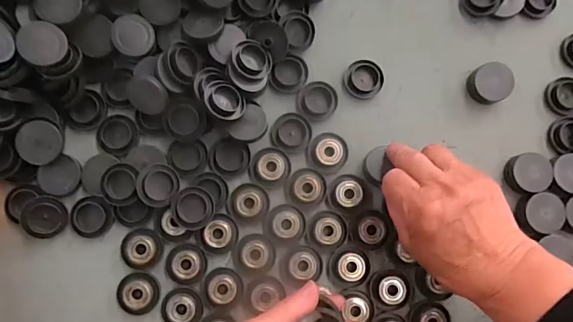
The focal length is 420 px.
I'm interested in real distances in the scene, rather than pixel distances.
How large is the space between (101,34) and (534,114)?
367 millimetres

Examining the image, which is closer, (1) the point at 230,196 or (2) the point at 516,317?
(2) the point at 516,317

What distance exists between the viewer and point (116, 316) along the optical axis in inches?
12.65

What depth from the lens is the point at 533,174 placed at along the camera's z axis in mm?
349

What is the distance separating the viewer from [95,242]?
0.332 meters

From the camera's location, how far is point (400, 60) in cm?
36.9

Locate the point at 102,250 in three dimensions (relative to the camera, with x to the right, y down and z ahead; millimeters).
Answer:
(-147, 71, 331)

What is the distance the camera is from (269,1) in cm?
35.4

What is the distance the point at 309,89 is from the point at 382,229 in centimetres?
12.8

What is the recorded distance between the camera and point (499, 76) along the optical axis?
0.358 meters

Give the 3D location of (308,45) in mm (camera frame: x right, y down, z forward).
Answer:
(19, -98, 361)

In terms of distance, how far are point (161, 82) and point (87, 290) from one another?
0.568ft

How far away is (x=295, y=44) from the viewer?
354 mm

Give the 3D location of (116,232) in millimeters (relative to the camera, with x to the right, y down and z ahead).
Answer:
(-136, 58, 333)

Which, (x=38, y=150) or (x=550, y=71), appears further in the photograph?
(x=550, y=71)

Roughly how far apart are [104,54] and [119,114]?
48 mm

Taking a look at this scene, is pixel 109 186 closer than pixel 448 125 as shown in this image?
Yes

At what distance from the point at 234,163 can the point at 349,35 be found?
0.150 meters

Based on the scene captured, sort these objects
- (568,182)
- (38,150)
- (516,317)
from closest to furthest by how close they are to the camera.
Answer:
(516,317), (38,150), (568,182)

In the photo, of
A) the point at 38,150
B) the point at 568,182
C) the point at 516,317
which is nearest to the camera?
the point at 516,317

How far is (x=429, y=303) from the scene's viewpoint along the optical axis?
344 millimetres

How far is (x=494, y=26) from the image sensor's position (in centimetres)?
37.8

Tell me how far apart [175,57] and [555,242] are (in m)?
0.337
